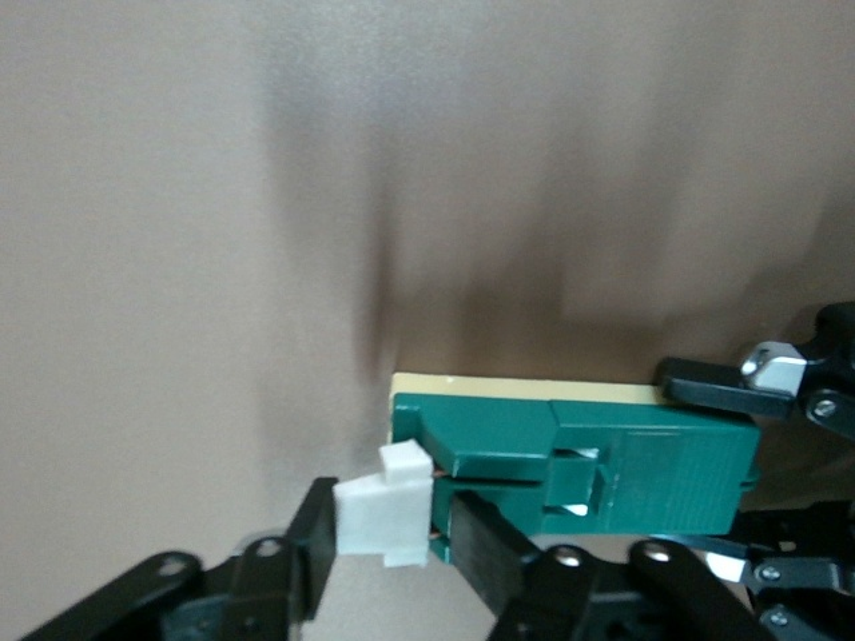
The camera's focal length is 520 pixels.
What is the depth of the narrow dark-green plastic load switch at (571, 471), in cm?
17.7
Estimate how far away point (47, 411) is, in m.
0.191
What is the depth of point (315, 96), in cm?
15.7
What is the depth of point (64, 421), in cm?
19.2
